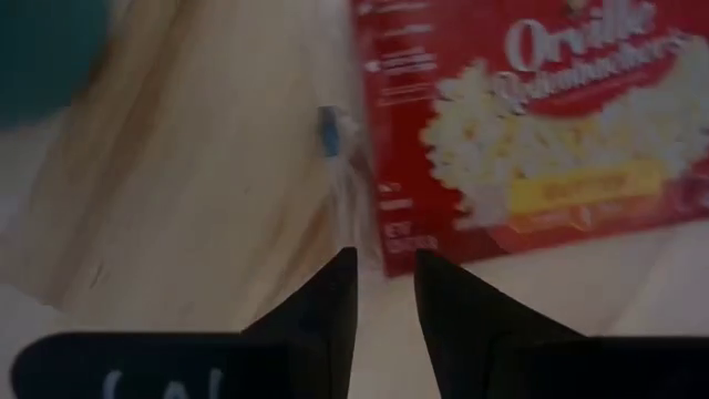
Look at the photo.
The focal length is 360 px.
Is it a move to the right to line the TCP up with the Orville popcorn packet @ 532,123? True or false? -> True
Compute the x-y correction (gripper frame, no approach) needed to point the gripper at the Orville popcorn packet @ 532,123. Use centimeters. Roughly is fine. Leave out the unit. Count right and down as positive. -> 5, -4
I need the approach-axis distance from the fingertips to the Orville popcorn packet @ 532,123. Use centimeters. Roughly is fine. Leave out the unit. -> 3
